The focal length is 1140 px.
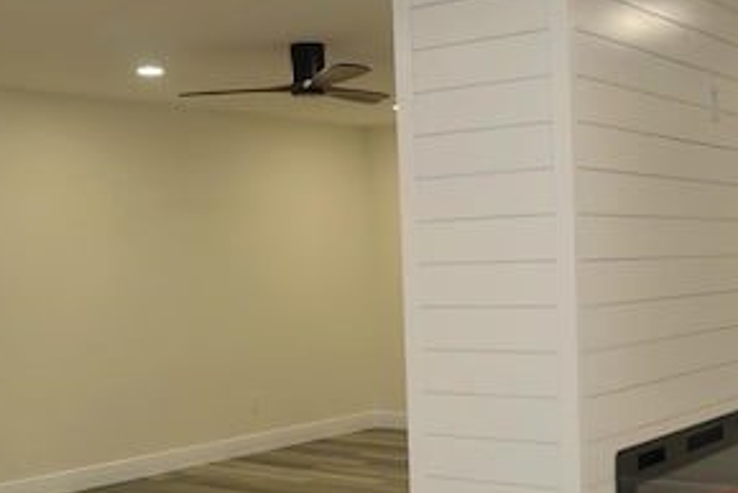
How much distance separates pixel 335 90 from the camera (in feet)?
19.2

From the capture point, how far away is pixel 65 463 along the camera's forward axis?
736 centimetres

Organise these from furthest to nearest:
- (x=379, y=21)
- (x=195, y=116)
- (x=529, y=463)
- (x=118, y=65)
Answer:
(x=195, y=116) → (x=118, y=65) → (x=379, y=21) → (x=529, y=463)

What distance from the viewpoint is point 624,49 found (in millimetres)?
3378

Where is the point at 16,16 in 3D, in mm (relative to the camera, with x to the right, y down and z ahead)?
(-1557, -1013, 5170)

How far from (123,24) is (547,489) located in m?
3.25

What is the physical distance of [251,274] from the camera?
8.69m

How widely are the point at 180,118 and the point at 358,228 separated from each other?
204cm

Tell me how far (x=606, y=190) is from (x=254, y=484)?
4.69m

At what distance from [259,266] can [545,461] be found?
5.78 m

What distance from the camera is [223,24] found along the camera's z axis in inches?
215

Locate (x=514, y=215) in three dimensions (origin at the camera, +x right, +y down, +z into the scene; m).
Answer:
(0.41, -0.08, 3.19)

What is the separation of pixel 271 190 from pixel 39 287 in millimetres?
2179

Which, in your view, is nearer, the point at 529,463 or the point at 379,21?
the point at 529,463

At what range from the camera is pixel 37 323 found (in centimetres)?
727

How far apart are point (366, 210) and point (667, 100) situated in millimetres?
6153

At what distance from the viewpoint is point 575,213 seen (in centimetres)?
308

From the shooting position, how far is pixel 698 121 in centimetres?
383

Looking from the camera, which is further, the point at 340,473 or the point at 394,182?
the point at 394,182

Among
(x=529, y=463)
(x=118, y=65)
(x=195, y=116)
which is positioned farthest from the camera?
(x=195, y=116)

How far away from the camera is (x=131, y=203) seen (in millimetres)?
7849

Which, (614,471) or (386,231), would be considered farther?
(386,231)

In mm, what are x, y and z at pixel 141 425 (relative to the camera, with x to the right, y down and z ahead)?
(-1559, 1232, 7827)
